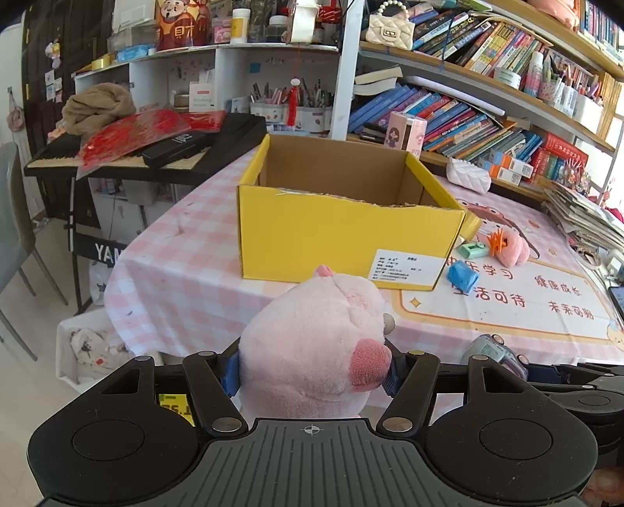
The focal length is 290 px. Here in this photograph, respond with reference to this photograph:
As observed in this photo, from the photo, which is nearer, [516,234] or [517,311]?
[517,311]

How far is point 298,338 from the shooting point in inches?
4.32

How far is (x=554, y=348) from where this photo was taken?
0.281 meters

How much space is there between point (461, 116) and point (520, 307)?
24.36 inches

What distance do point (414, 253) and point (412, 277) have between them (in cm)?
3.5

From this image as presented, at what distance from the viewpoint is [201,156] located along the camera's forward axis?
1.948 feet

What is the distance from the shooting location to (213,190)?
49.3cm

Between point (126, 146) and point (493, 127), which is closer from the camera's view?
point (126, 146)

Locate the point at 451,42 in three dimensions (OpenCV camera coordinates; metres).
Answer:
(0.378, -0.621, 0.546)

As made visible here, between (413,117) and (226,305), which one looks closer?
(226,305)

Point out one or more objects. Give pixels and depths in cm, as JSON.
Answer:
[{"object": "open yellow cardboard box", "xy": [335, 230], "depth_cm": 28.5}, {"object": "pink plush toy", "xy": [312, 351], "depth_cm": 10.7}]

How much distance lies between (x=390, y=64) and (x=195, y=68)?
2.513 feet

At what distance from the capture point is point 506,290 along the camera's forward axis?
1.192ft

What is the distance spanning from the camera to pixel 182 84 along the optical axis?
945 millimetres

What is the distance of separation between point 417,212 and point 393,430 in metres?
0.248

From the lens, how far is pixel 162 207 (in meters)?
1.070

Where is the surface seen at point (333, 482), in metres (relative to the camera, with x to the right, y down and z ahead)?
(0.004, 0.039, 0.043)

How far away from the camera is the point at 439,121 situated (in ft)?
2.321
